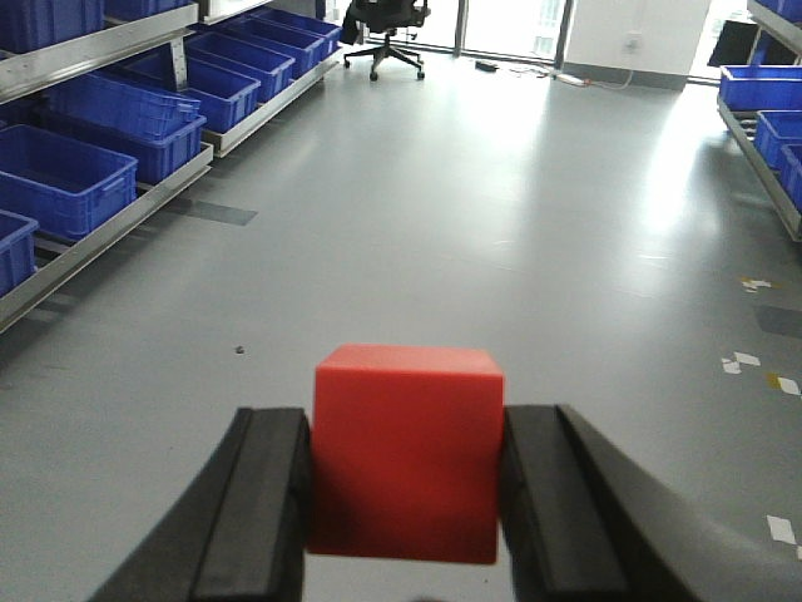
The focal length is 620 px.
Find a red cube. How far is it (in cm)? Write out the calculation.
Location: (407, 429)
Endpoints: (313, 448), (499, 457)
Size in pixels = √((499 − 313)² + (457 − 448)²) = 186 px
Real size ≈ 3.2 cm
Distance = focal length × real size ÷ size in pixels = 620 × 3.2 ÷ 186 = 10.7 cm
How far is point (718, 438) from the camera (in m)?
1.575
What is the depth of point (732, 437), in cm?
158.2
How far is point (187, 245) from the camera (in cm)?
223.7
